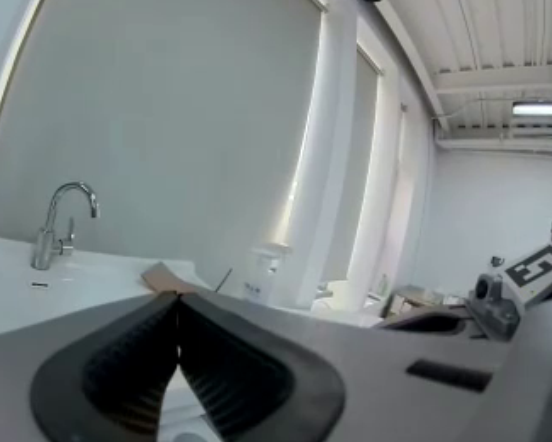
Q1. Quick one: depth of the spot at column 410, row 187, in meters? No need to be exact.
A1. roughly 3.28 m

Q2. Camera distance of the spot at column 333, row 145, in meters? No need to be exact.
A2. roughly 1.65 m

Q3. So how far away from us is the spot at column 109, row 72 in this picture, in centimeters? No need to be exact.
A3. roughly 69 cm

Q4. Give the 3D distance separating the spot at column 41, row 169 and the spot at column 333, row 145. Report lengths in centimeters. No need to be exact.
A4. roughly 158 cm

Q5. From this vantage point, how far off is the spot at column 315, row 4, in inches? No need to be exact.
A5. roughly 63 in

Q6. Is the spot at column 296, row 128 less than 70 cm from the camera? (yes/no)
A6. no

